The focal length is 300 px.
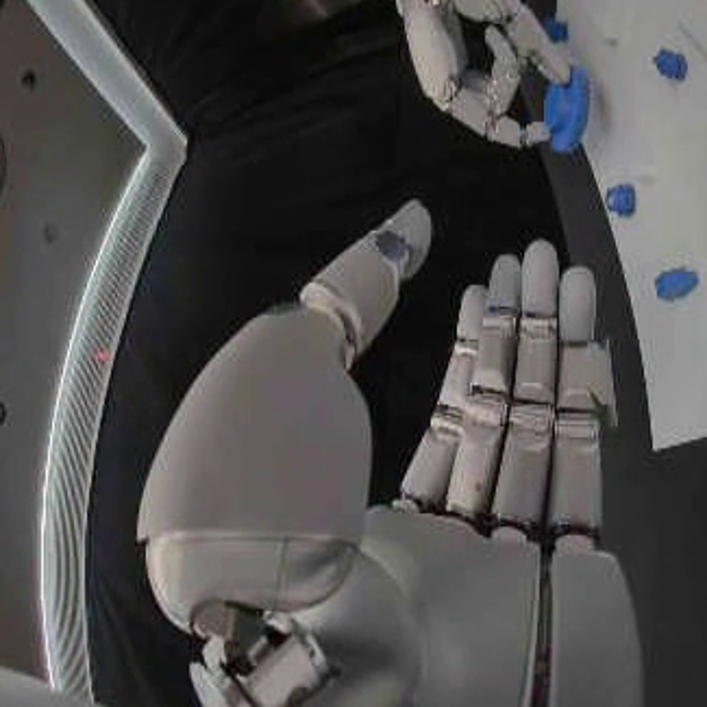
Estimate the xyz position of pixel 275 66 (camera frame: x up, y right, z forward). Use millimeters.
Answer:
(1100, -409, 1140)

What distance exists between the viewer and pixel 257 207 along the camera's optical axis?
101.2 centimetres

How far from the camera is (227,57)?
1.098 meters

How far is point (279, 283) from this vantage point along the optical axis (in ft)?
2.816

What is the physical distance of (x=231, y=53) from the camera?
1081 mm

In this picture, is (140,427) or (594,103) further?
(140,427)

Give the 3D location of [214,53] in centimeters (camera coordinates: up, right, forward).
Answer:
(116.0, -72.3, 107.2)

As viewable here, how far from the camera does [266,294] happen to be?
867mm

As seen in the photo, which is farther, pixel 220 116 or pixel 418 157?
pixel 220 116

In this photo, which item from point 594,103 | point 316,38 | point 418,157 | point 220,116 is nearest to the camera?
point 594,103

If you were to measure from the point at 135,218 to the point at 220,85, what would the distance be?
27.40 inches

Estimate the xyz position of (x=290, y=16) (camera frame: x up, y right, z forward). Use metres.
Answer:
(1.168, -0.313, 0.945)

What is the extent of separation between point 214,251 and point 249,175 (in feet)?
0.993

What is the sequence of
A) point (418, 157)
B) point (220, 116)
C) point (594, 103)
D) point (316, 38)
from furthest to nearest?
point (220, 116)
point (316, 38)
point (418, 157)
point (594, 103)

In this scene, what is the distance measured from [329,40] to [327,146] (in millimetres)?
522

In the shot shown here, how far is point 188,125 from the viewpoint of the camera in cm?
139.5

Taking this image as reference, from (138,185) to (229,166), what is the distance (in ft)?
1.719

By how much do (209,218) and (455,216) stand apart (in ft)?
3.250

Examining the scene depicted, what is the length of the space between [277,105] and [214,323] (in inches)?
36.26

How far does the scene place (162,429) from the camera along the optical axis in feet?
2.924

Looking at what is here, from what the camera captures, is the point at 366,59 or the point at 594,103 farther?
the point at 366,59

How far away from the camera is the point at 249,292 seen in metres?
0.899

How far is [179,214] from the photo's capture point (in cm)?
125.7
